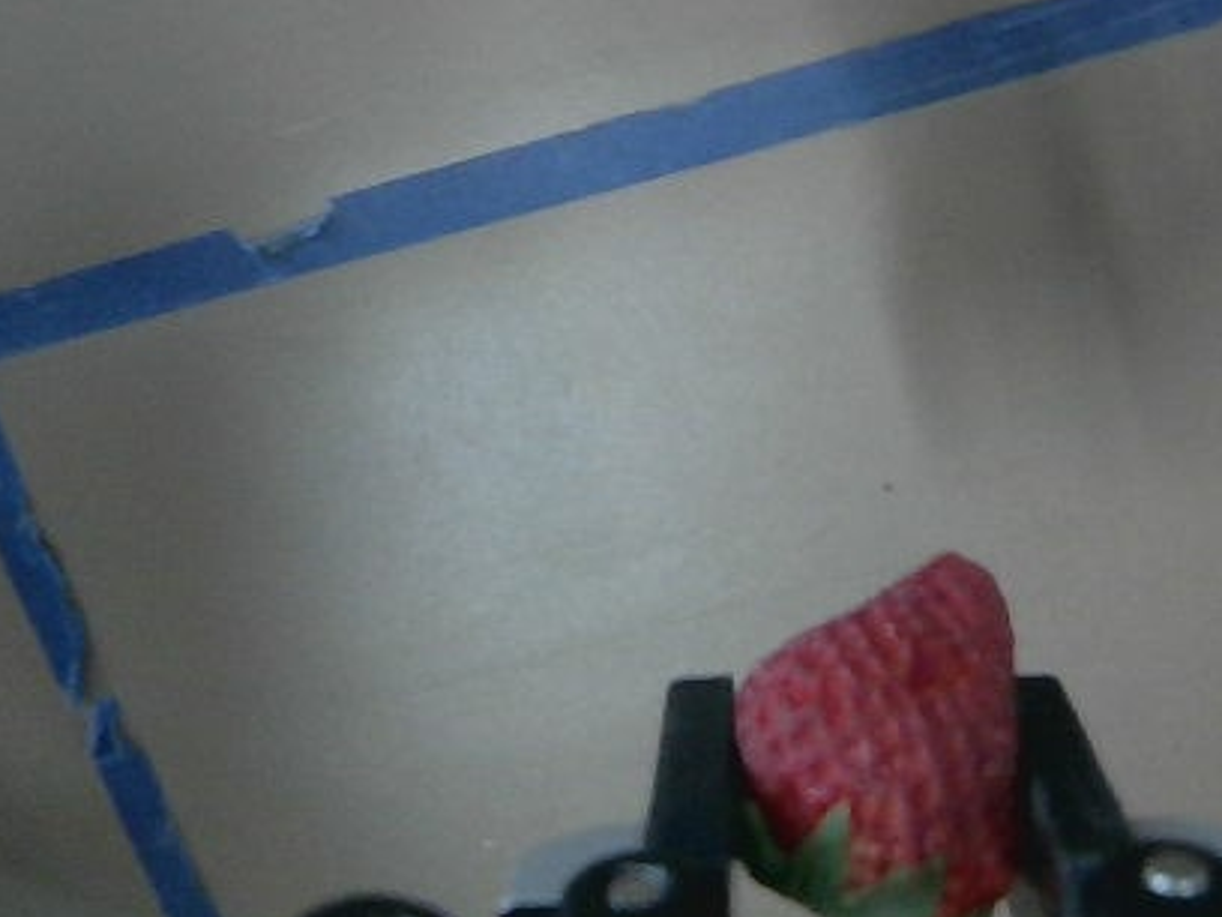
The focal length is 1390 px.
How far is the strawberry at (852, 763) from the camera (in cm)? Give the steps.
Actual span: about 2.7 cm
Edges: (743, 769), (1015, 755)
Span in pixels = sqrt((1015 - 743)^2 + (769 - 755)^2) = 272 px
Distance = focal length * actual span / span in pixels = 1390 * 2.7 / 272 = 13.8 cm
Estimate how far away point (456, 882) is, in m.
0.233
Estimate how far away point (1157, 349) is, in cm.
19.9
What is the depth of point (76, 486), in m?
0.221
